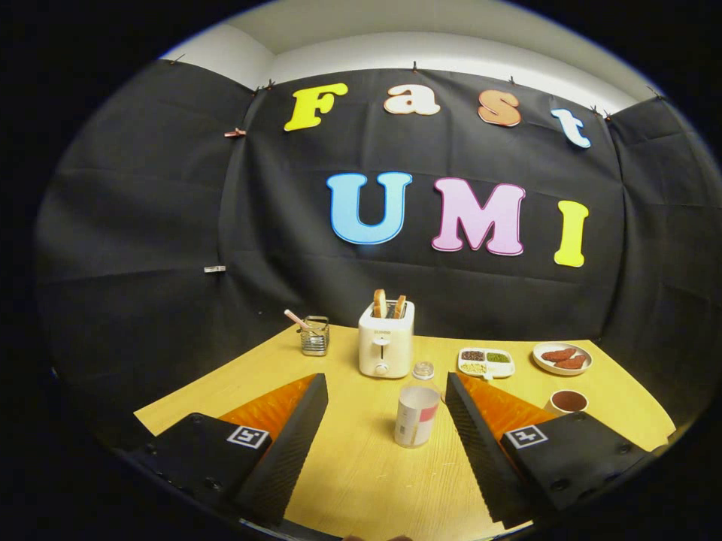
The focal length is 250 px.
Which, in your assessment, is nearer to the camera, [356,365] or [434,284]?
[356,365]

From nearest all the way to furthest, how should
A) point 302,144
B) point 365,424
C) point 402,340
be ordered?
1. point 365,424
2. point 402,340
3. point 302,144

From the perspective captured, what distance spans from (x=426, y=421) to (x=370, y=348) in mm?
284

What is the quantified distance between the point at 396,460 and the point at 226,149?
1390 mm

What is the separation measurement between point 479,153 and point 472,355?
2.773 ft

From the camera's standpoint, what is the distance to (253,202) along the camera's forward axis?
994 mm

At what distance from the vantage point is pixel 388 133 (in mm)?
848

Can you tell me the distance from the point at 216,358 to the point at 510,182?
4.998 ft

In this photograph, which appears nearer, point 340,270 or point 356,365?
point 356,365

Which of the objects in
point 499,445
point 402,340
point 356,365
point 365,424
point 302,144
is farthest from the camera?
point 302,144

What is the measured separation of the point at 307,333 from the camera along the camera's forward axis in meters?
0.69

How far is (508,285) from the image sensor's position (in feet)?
2.66

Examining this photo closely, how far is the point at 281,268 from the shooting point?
0.99 meters

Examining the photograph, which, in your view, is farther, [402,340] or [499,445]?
[402,340]

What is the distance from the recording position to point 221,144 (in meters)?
0.87

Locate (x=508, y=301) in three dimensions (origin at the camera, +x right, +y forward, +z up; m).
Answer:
(0.561, 0.814, -0.134)

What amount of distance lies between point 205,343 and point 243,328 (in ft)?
0.70

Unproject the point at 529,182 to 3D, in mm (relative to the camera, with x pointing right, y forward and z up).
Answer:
(648, 746, 415)

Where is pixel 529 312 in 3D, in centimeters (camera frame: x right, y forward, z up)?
(65.9, 79.7, -18.9)

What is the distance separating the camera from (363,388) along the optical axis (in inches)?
20.93

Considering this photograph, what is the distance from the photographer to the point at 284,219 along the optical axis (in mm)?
935

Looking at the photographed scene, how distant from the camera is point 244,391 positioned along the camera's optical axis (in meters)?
0.48

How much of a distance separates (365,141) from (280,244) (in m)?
0.59
